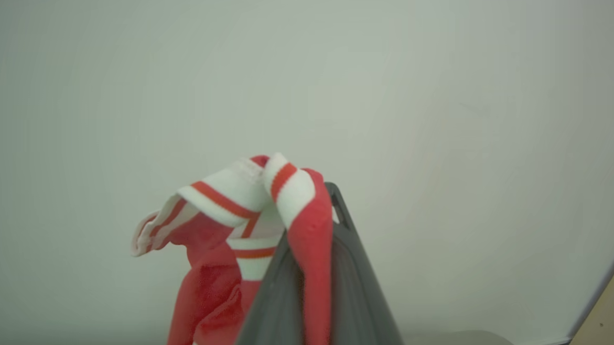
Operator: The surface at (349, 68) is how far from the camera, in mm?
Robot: 468 mm.
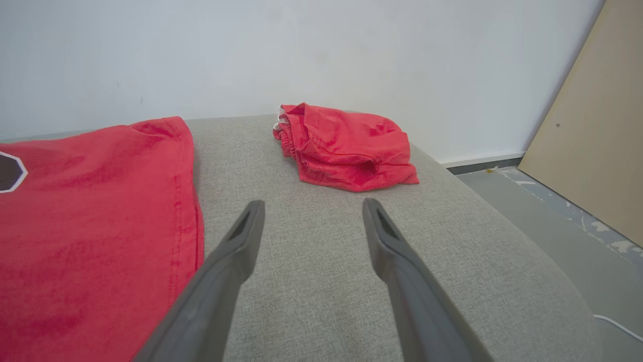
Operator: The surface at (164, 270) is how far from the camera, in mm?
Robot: 182 mm.
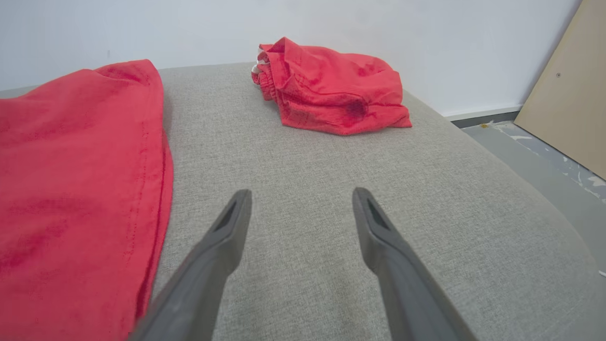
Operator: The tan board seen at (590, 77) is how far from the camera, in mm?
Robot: 691 mm.
